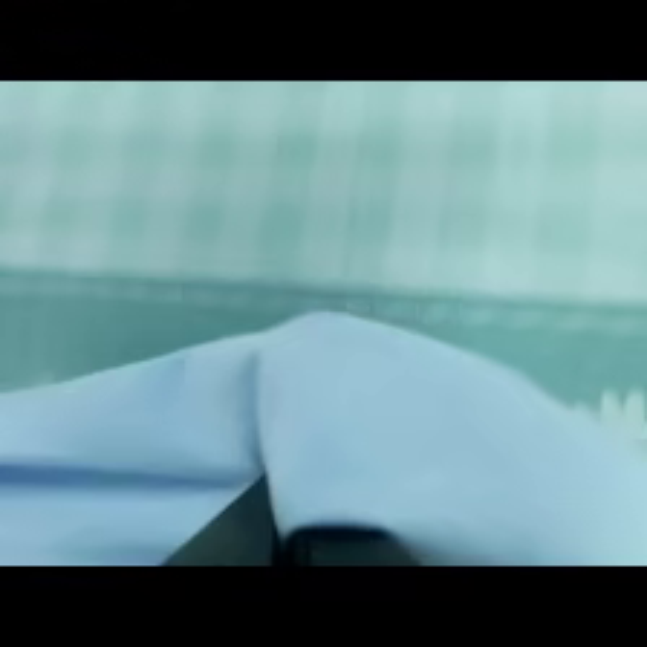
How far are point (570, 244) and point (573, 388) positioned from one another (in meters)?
0.113

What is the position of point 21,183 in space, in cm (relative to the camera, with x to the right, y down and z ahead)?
(-24.8, -16.9, 63.5)

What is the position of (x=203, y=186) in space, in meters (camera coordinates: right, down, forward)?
(-0.070, -0.158, 0.603)

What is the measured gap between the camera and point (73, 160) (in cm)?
63.6

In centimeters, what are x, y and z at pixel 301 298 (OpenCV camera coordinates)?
(1.8, -5.2, 56.8)

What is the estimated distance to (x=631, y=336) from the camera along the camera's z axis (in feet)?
1.604

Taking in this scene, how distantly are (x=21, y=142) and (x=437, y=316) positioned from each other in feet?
1.405

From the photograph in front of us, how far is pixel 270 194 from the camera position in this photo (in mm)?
592

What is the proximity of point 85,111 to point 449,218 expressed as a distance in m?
0.368

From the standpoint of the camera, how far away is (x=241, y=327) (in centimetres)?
57.5

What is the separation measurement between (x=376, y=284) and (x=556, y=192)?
0.156 metres

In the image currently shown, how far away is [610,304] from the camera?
49.7 cm

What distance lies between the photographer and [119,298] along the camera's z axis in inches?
23.46

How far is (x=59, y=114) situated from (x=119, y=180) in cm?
9.5

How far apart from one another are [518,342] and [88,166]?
425mm

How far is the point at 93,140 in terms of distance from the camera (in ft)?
2.105

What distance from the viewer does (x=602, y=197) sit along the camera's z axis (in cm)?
51.4

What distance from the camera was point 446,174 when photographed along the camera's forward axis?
0.553 meters
